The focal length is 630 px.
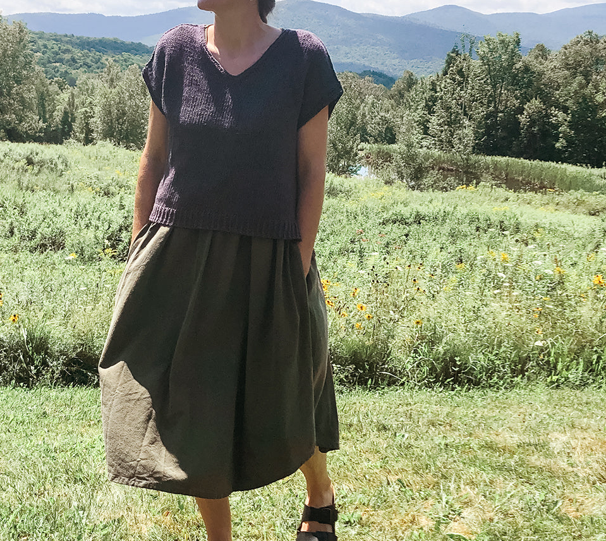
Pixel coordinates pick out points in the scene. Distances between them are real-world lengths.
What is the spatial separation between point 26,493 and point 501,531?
2115 millimetres

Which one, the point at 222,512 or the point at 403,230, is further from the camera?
the point at 403,230

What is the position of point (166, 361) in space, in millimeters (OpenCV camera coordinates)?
(-457, 302, 2070)

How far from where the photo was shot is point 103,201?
13.5 m

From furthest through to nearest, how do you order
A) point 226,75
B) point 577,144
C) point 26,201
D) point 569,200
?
point 577,144 → point 569,200 → point 26,201 → point 226,75

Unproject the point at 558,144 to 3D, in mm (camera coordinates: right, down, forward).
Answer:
(19281, -9623, 49041)

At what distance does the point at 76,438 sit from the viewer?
12.3 ft

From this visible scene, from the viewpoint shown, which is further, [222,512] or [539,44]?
[539,44]

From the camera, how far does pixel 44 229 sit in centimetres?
1059

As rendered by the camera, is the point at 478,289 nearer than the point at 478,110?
Yes

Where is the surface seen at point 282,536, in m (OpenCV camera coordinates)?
(-0.09, 1.14, 2.72)

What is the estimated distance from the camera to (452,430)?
4.00 metres

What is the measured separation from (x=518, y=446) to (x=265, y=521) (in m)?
1.63

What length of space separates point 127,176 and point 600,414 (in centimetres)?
1724

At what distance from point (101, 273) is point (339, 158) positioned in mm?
35853

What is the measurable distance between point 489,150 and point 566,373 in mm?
50356

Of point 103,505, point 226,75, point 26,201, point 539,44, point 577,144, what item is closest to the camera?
point 226,75

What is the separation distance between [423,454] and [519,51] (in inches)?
2123

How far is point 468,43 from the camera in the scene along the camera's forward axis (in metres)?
56.9

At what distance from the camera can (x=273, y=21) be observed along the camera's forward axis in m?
2.34

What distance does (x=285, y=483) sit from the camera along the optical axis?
3.16m

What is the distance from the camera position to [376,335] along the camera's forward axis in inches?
217

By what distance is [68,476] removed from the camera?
3103mm
